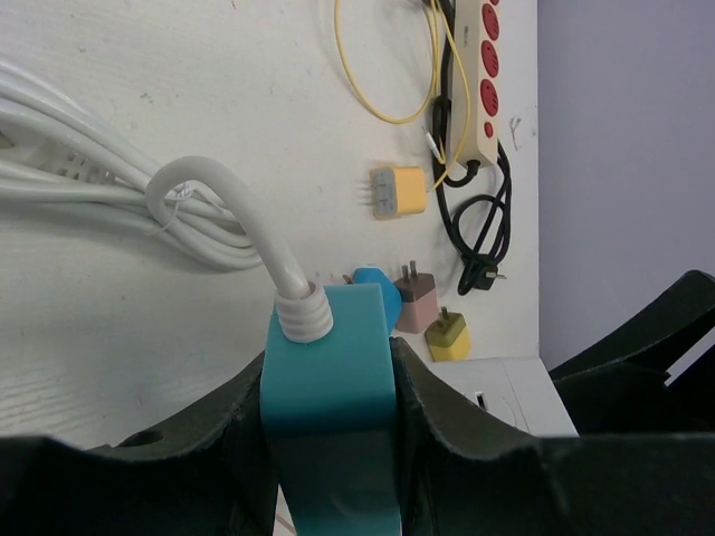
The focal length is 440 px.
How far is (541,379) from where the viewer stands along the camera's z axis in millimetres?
164

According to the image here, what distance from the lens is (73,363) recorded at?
0.209 metres

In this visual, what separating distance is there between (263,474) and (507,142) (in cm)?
57.0

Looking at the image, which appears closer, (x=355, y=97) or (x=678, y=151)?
(x=355, y=97)

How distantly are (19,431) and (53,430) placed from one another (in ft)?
0.042

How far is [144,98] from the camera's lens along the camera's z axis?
0.758 ft

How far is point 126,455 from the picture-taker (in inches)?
2.43

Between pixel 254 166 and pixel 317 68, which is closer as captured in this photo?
pixel 254 166

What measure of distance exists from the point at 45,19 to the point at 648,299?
2.386ft

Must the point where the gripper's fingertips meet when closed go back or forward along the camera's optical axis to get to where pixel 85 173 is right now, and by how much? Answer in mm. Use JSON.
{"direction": "forward", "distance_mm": 42}

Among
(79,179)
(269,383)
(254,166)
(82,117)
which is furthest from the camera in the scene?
(254,166)

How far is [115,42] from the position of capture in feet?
0.720

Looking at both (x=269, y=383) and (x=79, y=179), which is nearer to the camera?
(x=269, y=383)

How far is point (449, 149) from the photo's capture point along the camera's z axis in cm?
43.6

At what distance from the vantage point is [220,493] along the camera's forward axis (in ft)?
0.222

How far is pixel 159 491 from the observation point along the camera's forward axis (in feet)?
0.159

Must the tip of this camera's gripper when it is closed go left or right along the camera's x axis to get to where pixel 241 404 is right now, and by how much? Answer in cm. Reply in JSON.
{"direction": "left", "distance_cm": 1.7}

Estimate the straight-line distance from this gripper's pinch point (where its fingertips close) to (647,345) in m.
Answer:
0.133

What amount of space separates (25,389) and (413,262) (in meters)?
0.286

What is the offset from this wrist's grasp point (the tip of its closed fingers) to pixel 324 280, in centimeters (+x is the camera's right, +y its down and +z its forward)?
(-2.2, -1.7, 18.4)

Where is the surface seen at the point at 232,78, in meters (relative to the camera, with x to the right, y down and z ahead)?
(-0.082, -0.121, 0.270)

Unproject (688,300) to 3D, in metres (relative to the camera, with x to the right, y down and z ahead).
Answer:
(0.137, 0.012, 0.181)

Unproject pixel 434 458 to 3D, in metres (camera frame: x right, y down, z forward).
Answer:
(0.010, 0.028, 0.065)

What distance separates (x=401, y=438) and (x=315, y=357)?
2.8cm

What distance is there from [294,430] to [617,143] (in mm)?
709

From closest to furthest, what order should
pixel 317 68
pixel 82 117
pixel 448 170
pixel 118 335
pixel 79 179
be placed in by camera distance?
pixel 82 117
pixel 79 179
pixel 118 335
pixel 317 68
pixel 448 170

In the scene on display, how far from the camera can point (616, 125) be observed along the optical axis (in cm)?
64.3
